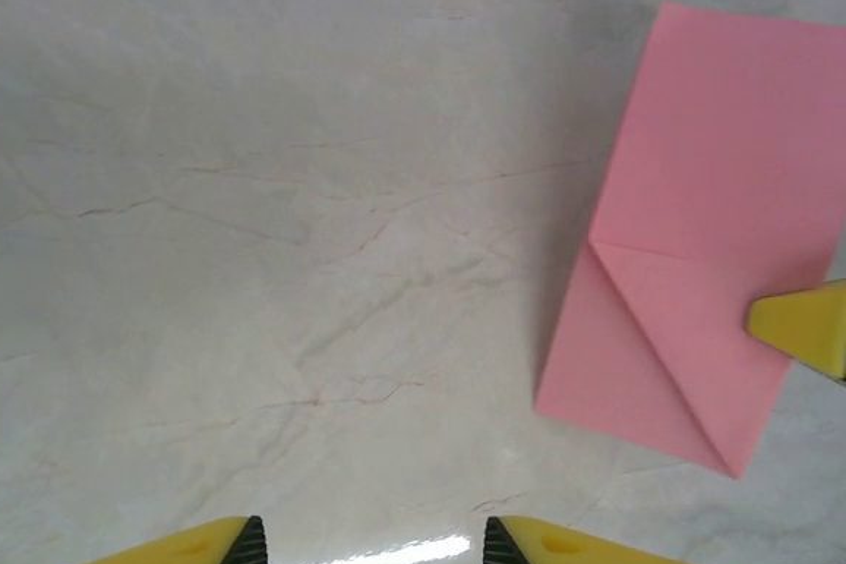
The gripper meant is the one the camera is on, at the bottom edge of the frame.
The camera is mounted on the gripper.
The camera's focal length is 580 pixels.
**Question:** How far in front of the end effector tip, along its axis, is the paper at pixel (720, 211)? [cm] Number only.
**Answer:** 17.1

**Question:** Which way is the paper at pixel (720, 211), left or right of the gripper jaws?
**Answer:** right

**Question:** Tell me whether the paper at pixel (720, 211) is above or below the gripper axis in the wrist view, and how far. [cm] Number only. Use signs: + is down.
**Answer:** -1.0

